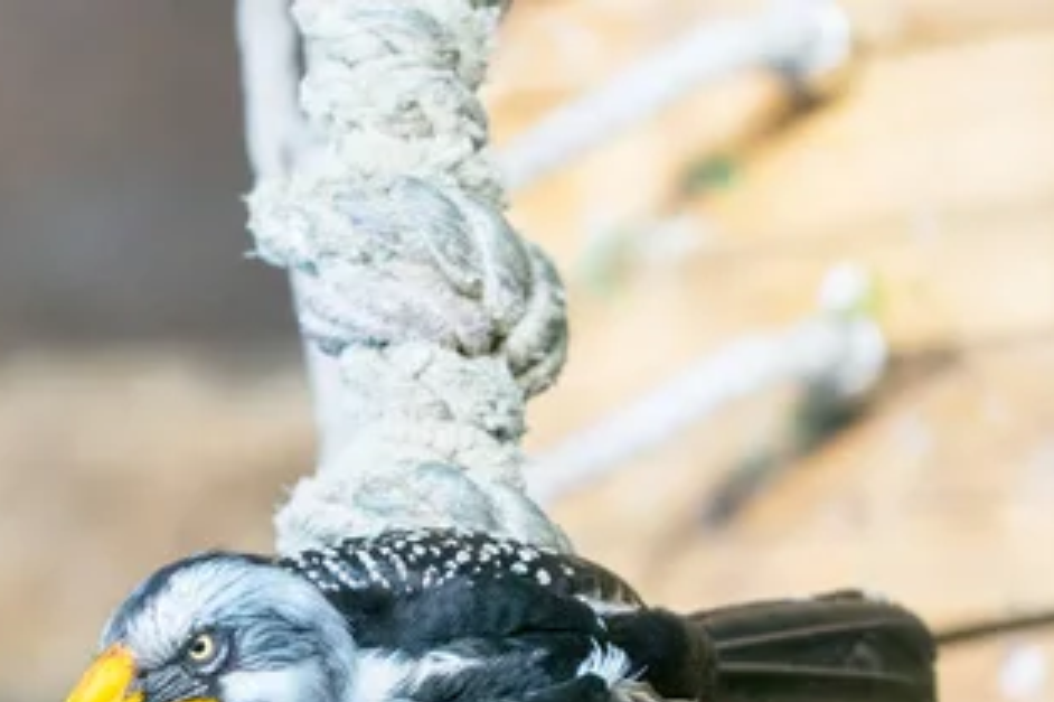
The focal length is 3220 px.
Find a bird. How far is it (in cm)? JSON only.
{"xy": [454, 690], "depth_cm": 122.3}
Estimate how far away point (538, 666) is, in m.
1.22
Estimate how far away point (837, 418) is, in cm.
158.3
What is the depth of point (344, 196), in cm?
121.6
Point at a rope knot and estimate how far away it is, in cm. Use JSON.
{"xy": [414, 270], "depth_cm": 121.0}
